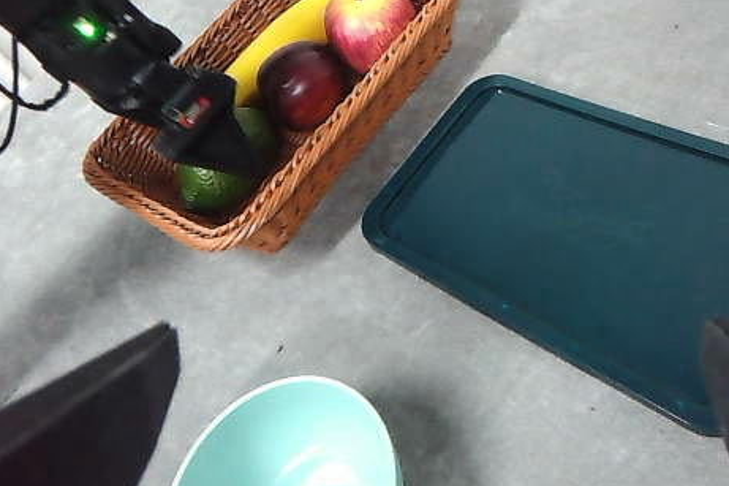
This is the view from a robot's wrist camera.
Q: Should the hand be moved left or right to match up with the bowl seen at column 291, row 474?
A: Left.
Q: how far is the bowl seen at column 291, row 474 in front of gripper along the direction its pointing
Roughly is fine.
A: 201 mm.
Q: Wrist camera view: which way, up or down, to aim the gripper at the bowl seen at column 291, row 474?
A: Down.
